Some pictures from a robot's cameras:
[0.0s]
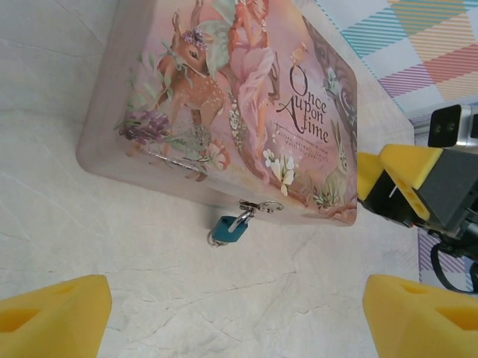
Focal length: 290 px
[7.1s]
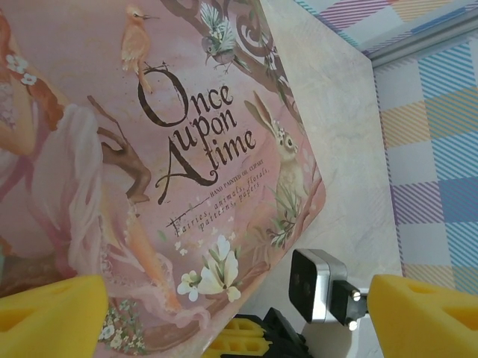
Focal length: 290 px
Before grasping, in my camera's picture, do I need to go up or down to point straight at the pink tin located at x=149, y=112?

up

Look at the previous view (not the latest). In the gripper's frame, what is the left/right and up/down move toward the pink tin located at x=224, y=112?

0.7 cm to the left and 3.0 cm up

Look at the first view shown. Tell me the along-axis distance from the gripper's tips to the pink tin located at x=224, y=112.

11.4 cm

